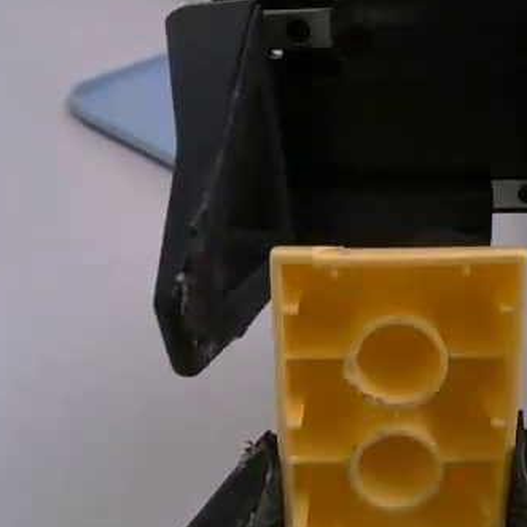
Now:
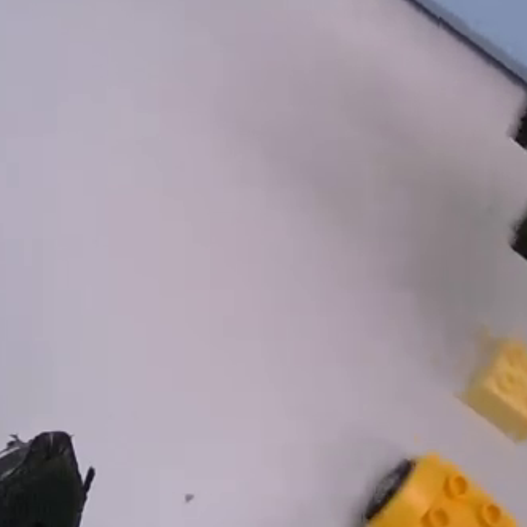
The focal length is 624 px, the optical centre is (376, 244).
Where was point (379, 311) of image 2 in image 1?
[79, 465]
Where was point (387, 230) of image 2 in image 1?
[88, 376]
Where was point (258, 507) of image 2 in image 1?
out of view
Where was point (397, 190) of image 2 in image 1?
[99, 332]
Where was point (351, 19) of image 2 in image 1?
[44, 167]
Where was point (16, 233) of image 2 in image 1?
out of view
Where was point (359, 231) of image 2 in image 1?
[53, 384]
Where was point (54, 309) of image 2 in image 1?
out of view
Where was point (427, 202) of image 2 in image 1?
[135, 338]
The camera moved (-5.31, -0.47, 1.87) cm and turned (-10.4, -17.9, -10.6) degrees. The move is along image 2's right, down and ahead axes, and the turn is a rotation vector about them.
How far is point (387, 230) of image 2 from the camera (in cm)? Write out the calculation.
Same point in image 1: (88, 376)
Lens distortion: small
With the camera's turn undone = (88, 376) rotated by (10.4, 17.9, 10.6) degrees = (296, 222)
Shift in x = 296 - 387 = -91 px
Pixels from centre = 296 - 376 = -80 px
Depth = (focal length × move right - pixels from centre × move ahead) / shift = (624 × (-5.31) - (-80) × 1.87) / (-91) = (-3313.44 - (-149.6)) / (-91) = -3163.84 / (-91) = 34.8 cm
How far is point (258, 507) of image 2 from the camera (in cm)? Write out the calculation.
Same point in image 1: out of view, so can't triangulate
Depth by eye ≈ 22.8 cm
